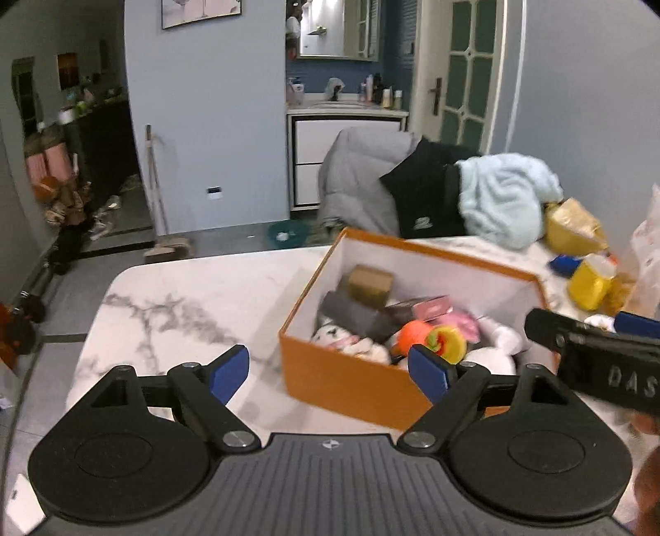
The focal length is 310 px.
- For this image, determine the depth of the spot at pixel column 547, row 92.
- It's 724 mm away.
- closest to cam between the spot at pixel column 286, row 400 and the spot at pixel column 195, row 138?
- It looks like the spot at pixel column 286, row 400 is nearer.
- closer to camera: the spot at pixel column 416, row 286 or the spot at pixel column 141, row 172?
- The spot at pixel column 416, row 286 sits closer.
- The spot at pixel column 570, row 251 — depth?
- That's 577 mm.
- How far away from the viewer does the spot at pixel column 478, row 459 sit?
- About 49 mm from the camera.
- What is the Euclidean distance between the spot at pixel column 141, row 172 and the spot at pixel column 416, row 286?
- roughly 1754 mm
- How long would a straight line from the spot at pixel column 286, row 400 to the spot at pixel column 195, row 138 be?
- Roughly 1661 mm in a straight line.
